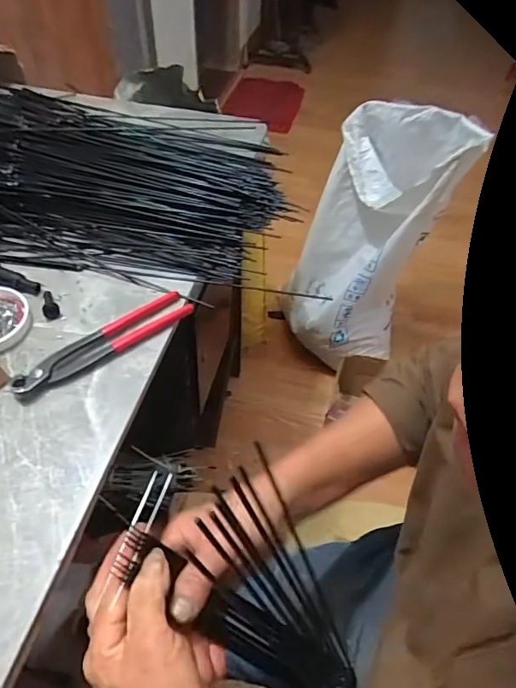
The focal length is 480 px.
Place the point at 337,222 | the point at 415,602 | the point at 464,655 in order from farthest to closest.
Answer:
1. the point at 337,222
2. the point at 415,602
3. the point at 464,655

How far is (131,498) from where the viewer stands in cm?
118.9

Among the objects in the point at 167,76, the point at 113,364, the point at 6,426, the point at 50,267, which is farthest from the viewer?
the point at 167,76

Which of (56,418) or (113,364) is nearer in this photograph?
(56,418)

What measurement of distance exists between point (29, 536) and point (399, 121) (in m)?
1.226

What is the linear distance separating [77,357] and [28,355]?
56 mm

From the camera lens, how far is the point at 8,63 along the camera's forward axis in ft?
3.037

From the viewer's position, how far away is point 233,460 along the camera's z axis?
4.280 ft

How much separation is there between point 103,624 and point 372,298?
1.169m

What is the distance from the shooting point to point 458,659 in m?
0.254

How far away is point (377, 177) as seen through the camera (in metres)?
1.220

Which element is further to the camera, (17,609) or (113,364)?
(113,364)

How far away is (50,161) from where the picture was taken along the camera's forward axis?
648 mm

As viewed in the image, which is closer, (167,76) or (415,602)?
(415,602)

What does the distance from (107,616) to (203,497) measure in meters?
0.931

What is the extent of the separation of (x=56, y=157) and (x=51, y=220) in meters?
0.097

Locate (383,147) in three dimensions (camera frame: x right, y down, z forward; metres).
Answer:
(0.331, -0.516, 1.254)

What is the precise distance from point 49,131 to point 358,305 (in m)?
0.874

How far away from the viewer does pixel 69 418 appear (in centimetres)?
45.3

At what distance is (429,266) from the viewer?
1999mm

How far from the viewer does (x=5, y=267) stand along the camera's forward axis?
578 mm

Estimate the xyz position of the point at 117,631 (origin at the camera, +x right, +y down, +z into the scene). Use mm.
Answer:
(-89, 182, 302)

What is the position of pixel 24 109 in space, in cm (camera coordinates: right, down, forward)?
(-35.6, -35.8, 73.0)
